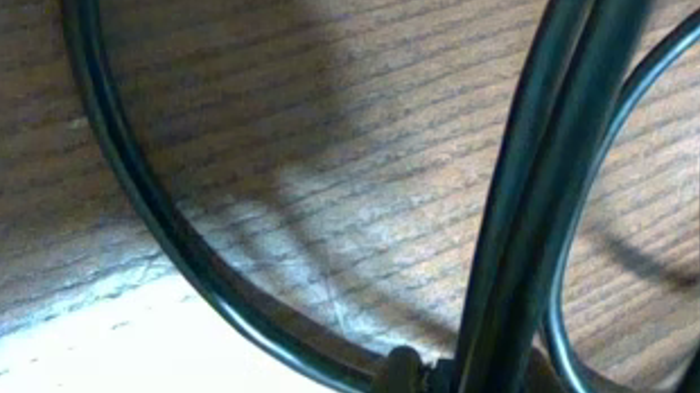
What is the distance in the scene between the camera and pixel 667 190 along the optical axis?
0.151 m

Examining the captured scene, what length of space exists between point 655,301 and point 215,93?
0.110 meters

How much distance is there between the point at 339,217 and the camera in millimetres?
122

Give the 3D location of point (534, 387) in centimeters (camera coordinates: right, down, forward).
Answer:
(2.0, 2.1, 8.0)

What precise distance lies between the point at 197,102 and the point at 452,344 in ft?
0.217

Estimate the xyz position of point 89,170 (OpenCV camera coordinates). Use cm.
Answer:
(-3.4, -0.4, 10.5)

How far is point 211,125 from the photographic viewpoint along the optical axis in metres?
0.109

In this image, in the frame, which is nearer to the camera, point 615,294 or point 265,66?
point 265,66

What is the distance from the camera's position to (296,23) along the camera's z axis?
0.109 metres

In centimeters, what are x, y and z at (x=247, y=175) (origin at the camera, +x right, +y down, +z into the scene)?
(-1.5, -0.3, 11.3)

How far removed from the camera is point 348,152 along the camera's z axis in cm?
11.9

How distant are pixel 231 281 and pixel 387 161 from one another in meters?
0.031

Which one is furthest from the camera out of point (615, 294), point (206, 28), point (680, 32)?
point (615, 294)

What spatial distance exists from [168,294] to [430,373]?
0.044 metres

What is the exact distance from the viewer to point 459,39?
120mm

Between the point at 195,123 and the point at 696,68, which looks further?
the point at 696,68

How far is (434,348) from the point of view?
138mm

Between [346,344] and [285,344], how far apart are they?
0.012 meters

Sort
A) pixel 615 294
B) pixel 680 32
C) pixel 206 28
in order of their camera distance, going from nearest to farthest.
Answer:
pixel 206 28
pixel 680 32
pixel 615 294

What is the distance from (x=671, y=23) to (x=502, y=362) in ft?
0.302

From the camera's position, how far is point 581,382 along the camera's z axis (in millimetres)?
148

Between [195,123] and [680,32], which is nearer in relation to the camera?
[195,123]

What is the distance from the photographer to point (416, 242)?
0.129m
